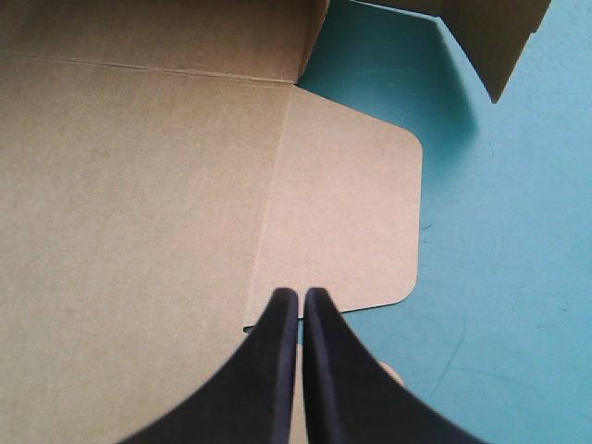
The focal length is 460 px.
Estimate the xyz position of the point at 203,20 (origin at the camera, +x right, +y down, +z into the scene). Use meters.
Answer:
(-0.073, -0.144, 0.370)

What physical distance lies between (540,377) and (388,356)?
82mm

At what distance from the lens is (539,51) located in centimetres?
34.8

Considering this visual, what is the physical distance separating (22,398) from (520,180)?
1.062ft

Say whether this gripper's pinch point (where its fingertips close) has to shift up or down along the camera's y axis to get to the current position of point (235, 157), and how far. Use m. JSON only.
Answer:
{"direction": "up", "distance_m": 0.062}

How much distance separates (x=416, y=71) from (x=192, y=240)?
0.673ft

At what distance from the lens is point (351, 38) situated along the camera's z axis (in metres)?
0.360

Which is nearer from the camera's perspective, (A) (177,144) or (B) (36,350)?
(B) (36,350)

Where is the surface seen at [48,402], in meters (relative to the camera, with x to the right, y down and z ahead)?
(-0.133, 0.110, 0.249)

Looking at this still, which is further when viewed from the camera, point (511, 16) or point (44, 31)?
point (44, 31)

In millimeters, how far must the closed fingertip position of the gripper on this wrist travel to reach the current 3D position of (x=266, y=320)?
26

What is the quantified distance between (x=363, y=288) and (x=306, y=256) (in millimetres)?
39

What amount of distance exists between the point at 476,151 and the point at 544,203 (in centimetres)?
5.3

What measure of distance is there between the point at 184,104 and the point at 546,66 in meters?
0.269

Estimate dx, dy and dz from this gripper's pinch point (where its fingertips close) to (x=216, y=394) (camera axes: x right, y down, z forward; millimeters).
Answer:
(-13, -2, -51)

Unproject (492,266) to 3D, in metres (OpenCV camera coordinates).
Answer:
(0.119, 0.040, 0.278)

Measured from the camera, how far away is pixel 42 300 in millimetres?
273

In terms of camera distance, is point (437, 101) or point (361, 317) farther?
point (437, 101)

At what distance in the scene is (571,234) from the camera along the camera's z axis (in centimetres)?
28.5

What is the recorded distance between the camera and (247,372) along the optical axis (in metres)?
0.079

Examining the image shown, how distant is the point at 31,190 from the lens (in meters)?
0.305

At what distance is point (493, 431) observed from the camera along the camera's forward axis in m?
0.240

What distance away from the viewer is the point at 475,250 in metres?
0.282

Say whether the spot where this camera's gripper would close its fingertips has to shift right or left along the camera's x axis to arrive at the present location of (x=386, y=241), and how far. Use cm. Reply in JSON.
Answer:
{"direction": "right", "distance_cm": 5.6}

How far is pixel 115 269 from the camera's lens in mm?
281
